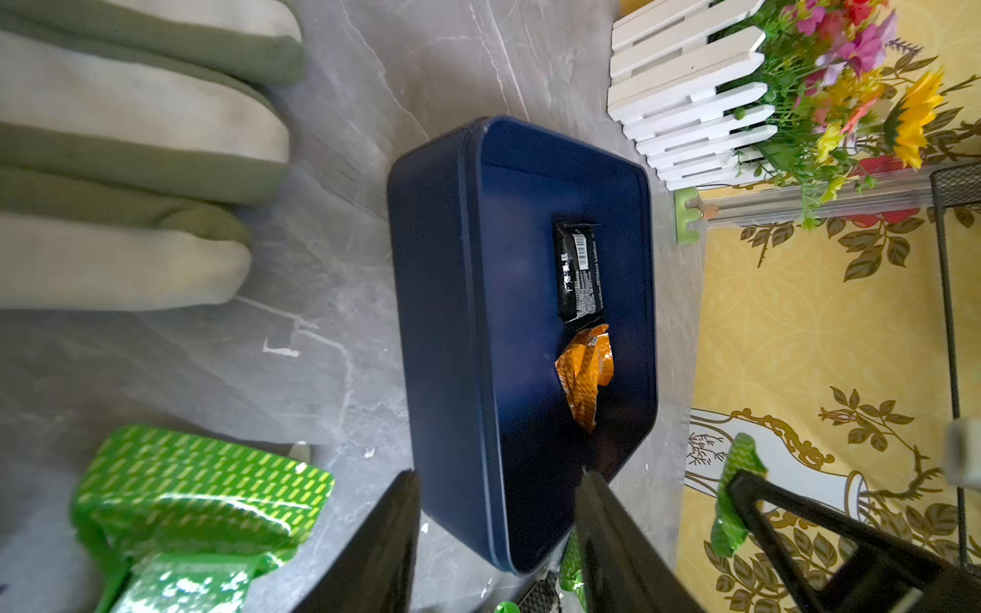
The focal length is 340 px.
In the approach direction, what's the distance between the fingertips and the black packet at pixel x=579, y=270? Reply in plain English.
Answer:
Along the gripper's pointing direction, the black packet at pixel x=579, y=270 lies ahead of the fingertips by 18.0 centimeters.
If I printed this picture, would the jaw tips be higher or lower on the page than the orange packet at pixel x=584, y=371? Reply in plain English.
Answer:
The jaw tips are lower in the picture.
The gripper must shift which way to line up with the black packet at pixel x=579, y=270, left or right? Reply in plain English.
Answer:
Measured against the claw, the black packet at pixel x=579, y=270 lies right.
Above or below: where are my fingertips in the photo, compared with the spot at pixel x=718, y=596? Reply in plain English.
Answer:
The fingertips appear above the spot at pixel x=718, y=596 in the photo.
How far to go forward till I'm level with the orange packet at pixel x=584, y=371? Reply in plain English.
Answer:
In the pointing direction, the distance still to close between the jaws and the orange packet at pixel x=584, y=371 is 13.8 centimeters.
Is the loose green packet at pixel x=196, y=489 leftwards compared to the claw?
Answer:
Yes
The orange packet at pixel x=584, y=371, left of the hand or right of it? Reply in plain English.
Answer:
To center on the orange packet at pixel x=584, y=371, the arm must translate right.
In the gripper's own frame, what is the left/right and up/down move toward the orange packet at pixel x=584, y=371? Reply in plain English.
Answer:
To line the gripper up with the orange packet at pixel x=584, y=371 in its own frame, it should move 6.7 centimeters to the right and 7.0 centimeters down.
